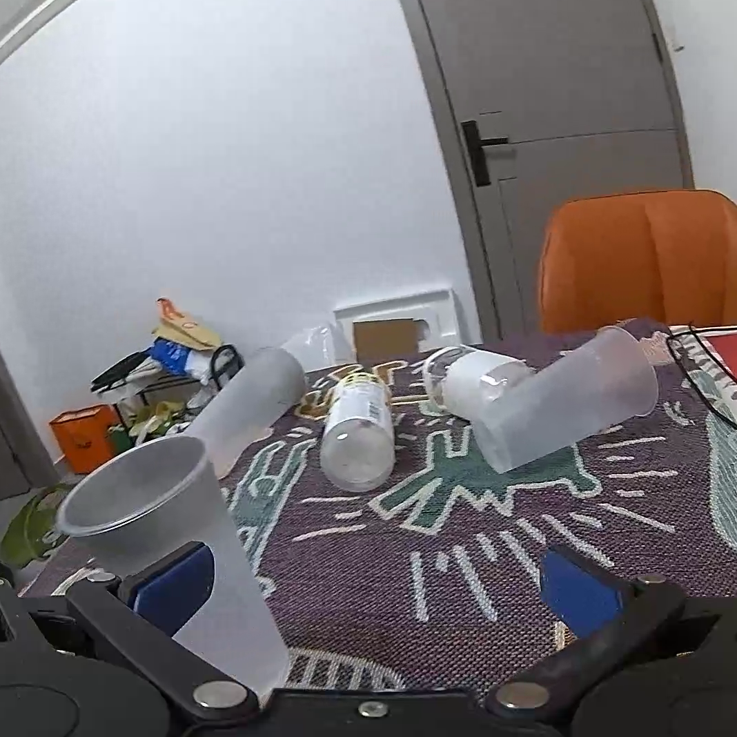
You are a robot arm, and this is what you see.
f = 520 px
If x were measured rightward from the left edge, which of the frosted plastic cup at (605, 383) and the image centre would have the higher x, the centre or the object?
The object
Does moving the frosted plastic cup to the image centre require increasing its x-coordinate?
No
